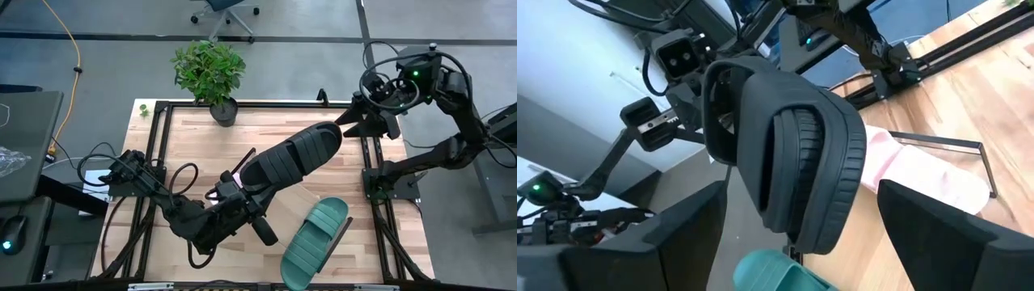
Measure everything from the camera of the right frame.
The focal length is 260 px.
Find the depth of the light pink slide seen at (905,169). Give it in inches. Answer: 15.8 in
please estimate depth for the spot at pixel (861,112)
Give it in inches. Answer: 33.0 in
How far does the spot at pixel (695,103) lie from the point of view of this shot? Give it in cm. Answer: 28.4 cm
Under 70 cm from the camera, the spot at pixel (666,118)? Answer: yes
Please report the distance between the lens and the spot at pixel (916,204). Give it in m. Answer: 0.081 m
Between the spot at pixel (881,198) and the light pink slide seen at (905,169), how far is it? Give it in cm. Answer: 33.3 cm
